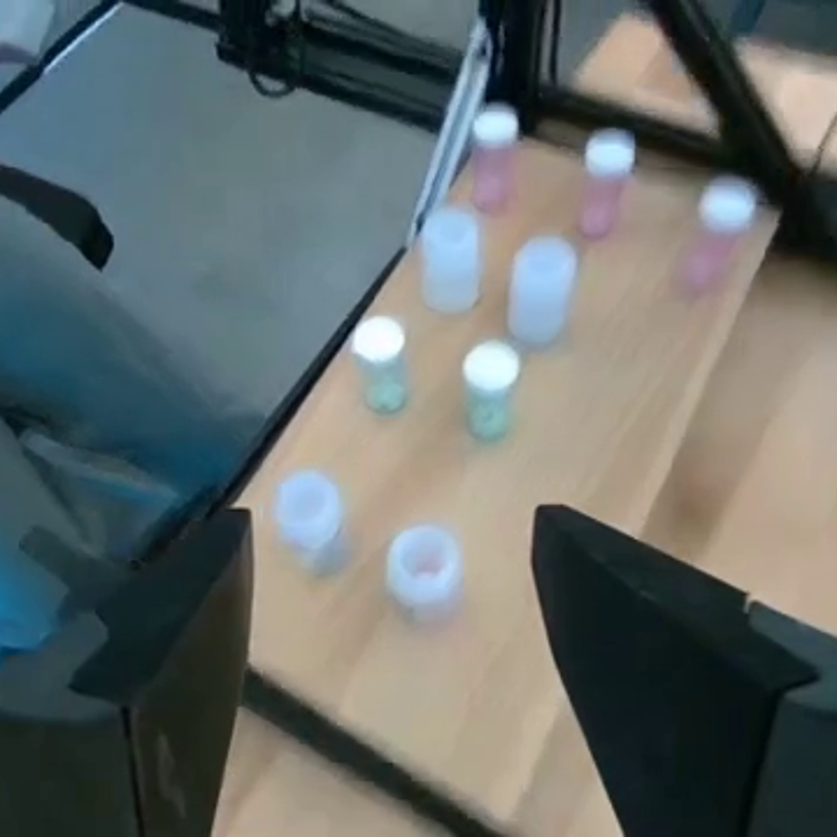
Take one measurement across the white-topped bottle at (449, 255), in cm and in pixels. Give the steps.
Actual size ≈ 6.4 cm
Endpoints: (449, 208), (449, 312)
Size in the image = 312 - 208 = 104 px
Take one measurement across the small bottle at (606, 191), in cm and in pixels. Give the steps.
Actual size ≈ 6.4 cm
Endpoints: (603, 234), (611, 130)
Size in the image = sqrt((611 - 603)^2 + (234 - 130)^2) = 104 px
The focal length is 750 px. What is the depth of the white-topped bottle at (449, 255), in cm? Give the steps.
Depth = focal length * actual size / size in the image = 750 * 6.4 / 104 = 46.2 cm
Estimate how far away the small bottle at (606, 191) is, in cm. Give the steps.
Depth = focal length * actual size / size in the image = 750 * 6.4 / 104 = 46.2 cm
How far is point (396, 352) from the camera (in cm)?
38.9
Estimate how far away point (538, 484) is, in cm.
40.2
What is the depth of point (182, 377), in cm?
92.0
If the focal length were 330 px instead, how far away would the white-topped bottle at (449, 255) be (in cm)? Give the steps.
Depth = focal length * actual size / size in the image = 330 * 6.4 / 104 = 20.3 cm
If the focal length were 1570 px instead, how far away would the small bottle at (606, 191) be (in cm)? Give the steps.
Depth = focal length * actual size / size in the image = 1570 * 6.4 / 104 = 96.6 cm
